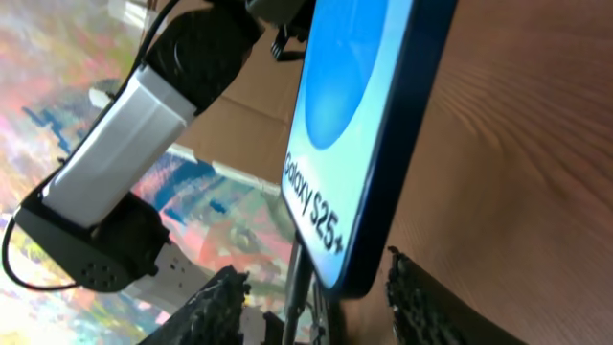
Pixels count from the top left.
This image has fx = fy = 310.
* **the phone at (364, 96) vertical alignment error from the tool axis, hand camera:** Up: 5.8 cm
* **required lateral move for the phone at (364, 96):** Right
* **the phone at (364, 96) depth (from camera):** 6.8 cm
